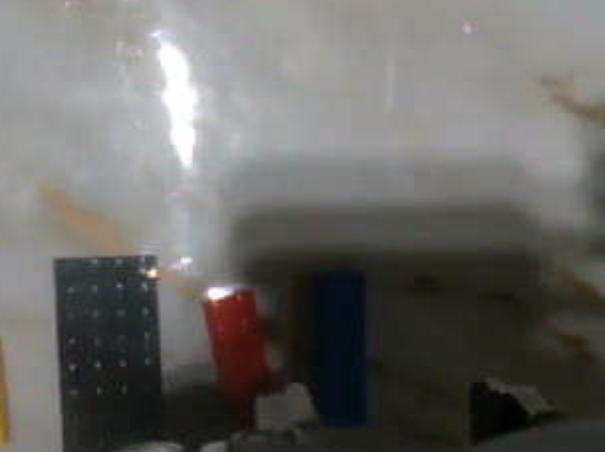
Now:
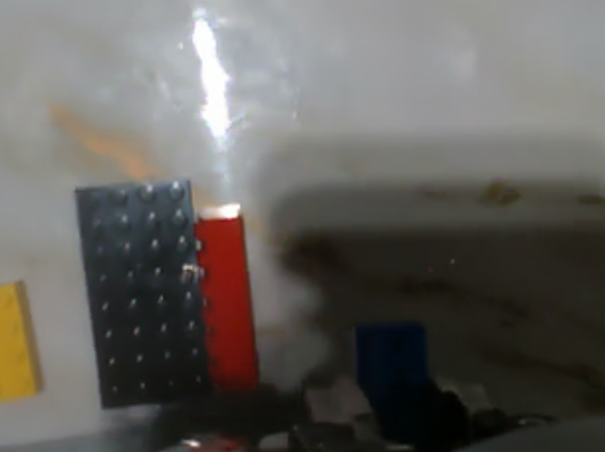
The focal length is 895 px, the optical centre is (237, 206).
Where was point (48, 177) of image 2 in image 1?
[30, 247]
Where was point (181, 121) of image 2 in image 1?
[152, 204]
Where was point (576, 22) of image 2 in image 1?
[500, 139]
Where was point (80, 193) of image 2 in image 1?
[58, 262]
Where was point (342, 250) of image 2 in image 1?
[287, 327]
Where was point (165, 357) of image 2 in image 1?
[123, 417]
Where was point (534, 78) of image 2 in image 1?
[462, 185]
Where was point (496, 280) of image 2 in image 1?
[422, 361]
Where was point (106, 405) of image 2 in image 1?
out of view
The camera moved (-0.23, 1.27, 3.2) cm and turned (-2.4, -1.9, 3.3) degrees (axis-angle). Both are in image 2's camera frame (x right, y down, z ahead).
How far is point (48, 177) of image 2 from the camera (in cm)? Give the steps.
Same point in image 1: (30, 247)
Lens distortion: small
With the camera's turn undone = (30, 247) rotated by (2.4, 1.9, -3.3) degrees = (63, 220)
Parallax in y = 220 - 177 = 43 px
Pixels from centre = 220 - 206 = 14 px
Depth = (focal length * move down - pixels from centre * move ahead) / parallax = (895 * 1.27 - 14 * 3.2) / 43 = (1136.65 - 44.8) / 43 = 1091.85 / 43 = 25.4 cm
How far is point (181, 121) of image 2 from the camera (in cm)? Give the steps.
Same point in image 1: (152, 204)
Lens distortion: small
With the camera's turn undone = (152, 204) rotated by (2.4, 1.9, -3.3) degrees = (181, 171)
Parallax in y = 171 - 121 = 50 px
Pixels from centre = 171 - 206 = -35 px
Depth = (focal length * move down - pixels from centre * move ahead) / parallax = (895 * 1.27 - (-35) * 3.2) / 50 = (1136.65 - (-112)) / 50 = 1248.65 / 50 = 25.0 cm
